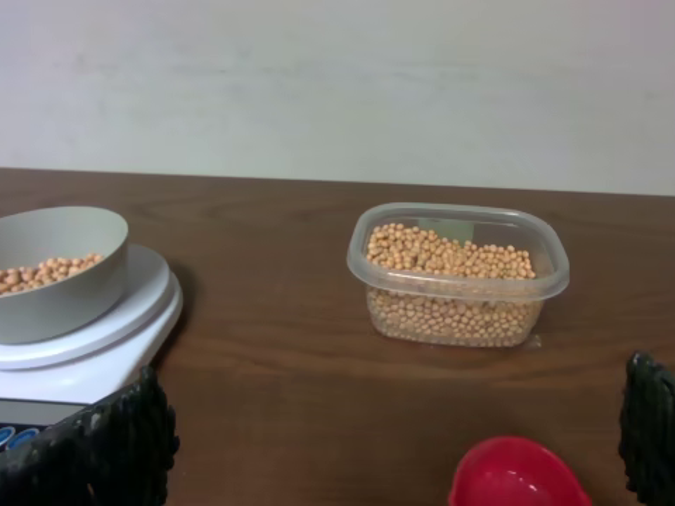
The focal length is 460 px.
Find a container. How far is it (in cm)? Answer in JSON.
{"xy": [432, 308], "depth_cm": 32.5}
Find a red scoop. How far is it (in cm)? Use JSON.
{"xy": [512, 472], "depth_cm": 24.2}
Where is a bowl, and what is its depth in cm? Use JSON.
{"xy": [26, 316], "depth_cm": 27.1}
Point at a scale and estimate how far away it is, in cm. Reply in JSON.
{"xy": [16, 387], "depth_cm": 28.6}
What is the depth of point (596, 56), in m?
0.534
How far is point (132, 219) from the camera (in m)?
0.526
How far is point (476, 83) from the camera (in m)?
0.555
